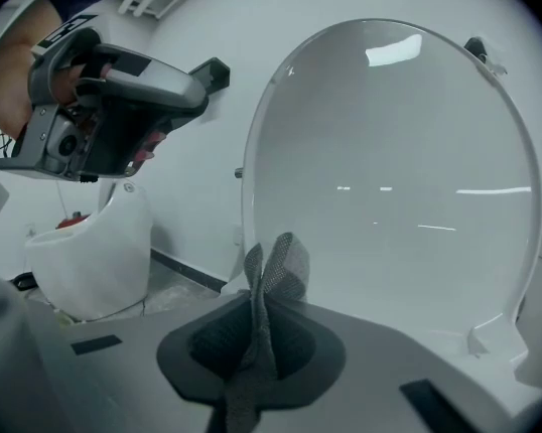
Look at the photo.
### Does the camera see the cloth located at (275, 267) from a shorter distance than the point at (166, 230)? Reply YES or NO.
YES.

